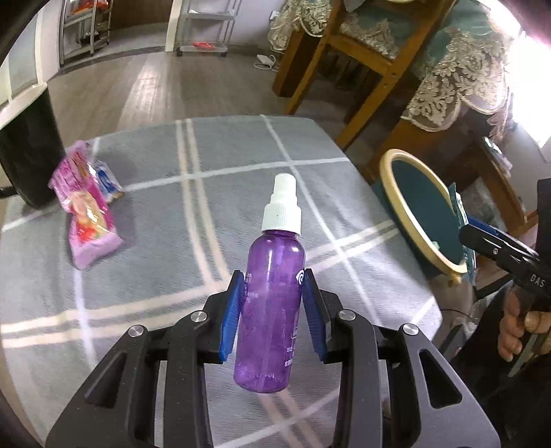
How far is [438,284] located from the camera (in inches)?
23.19

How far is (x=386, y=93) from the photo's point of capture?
1.359 feet

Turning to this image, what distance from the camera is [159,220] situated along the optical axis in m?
0.17

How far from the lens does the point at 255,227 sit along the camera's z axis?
7.82 inches

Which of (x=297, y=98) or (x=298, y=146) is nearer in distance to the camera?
(x=298, y=146)

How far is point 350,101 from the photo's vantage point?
3.939ft

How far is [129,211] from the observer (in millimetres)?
165

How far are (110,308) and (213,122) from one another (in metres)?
0.26

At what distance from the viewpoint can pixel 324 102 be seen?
102.2cm

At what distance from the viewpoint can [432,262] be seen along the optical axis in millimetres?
224

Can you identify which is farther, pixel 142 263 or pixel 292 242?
pixel 142 263

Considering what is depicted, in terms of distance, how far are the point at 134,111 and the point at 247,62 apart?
90.8cm

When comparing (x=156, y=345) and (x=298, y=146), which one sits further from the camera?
(x=298, y=146)

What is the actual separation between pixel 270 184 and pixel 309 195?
48 millimetres

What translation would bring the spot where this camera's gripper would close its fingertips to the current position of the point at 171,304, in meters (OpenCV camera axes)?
(-0.077, 0.025, 0.009)

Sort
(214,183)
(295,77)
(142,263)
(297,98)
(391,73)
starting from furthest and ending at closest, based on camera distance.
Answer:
(295,77) → (297,98) → (391,73) → (214,183) → (142,263)

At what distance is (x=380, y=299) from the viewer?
195mm

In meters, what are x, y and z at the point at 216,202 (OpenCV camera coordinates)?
(-0.056, -0.023, 0.200)

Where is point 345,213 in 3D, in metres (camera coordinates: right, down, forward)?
(0.085, -0.015, 0.244)

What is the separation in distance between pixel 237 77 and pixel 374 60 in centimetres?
75.8

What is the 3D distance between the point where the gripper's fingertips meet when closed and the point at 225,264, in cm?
5.7

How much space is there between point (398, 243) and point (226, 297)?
24.5cm

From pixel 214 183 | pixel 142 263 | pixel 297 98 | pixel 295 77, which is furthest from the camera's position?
pixel 295 77

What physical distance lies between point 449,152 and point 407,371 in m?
1.12

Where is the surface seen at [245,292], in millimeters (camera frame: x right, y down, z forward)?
(-15, 34, 106)

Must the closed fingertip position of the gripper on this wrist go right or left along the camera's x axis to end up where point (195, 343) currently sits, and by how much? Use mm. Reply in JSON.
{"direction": "left", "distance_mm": 27}

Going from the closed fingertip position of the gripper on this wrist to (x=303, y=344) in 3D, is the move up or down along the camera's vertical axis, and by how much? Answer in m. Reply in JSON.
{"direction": "down", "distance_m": 0.062}
